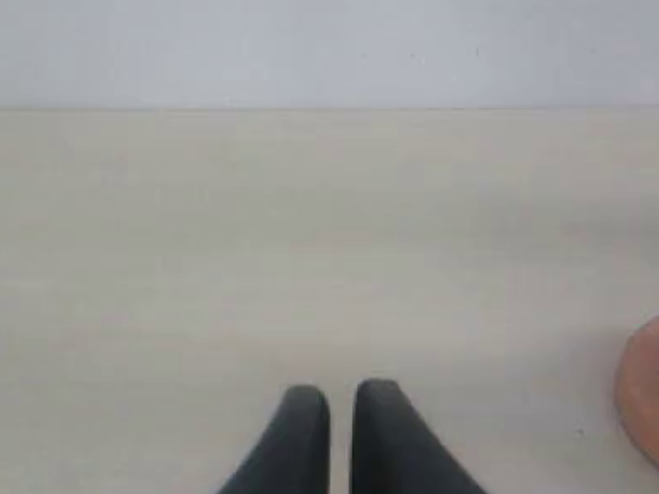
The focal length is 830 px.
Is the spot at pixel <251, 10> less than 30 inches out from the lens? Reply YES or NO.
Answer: YES
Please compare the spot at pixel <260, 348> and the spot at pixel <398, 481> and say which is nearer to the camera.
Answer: the spot at pixel <398, 481>
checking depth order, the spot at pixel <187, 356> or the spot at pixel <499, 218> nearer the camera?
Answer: the spot at pixel <187, 356>
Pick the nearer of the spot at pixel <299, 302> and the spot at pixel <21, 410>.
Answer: the spot at pixel <21, 410>
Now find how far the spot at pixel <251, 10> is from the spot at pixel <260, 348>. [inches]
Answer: approx. 12.2 inches
